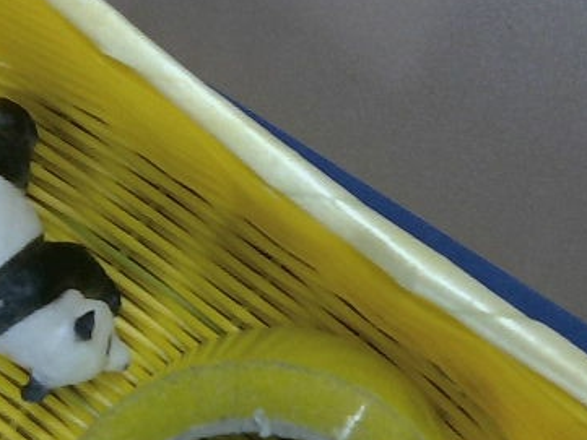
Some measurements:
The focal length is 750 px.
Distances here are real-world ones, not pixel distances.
> How far would I have to move to get from pixel (389, 93) to pixel (137, 340) in a straight line?
11.1 cm
> Pixel (187, 416) is less than 30 cm from camera, true? Reply YES or NO.
YES
> Not the pixel distance, the real one: how far is pixel (501, 244) from pixel (207, 364)?
10.3 cm
> Give me the range from the camera to pixel (207, 364).
18.3 cm
> what is distance of pixel (72, 67) to the camera
20.4 cm
> What's the camera's distance to pixel (137, 340)?
23.6 cm
> What's the distance to pixel (389, 93) from the camera position?
23.4 cm
> distance camera pixel (59, 213)
23.7 cm
